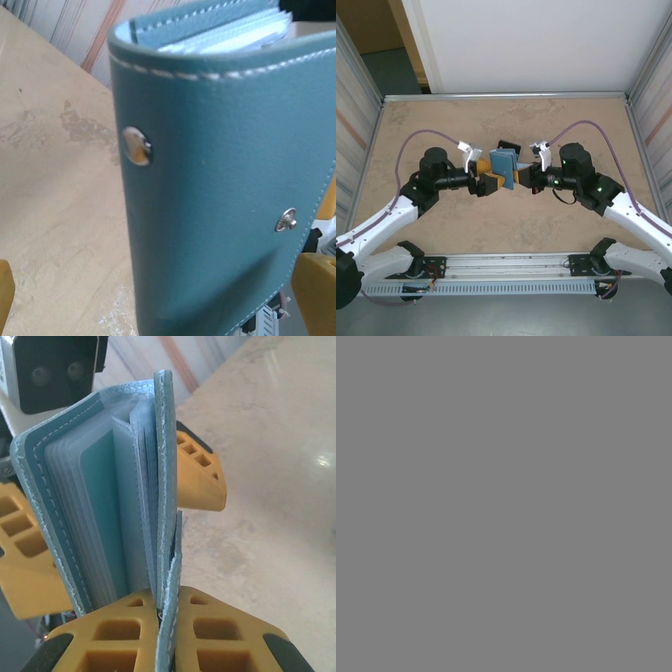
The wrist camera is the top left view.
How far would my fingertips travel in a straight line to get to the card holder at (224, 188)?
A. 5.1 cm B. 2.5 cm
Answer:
A. 5.1 cm
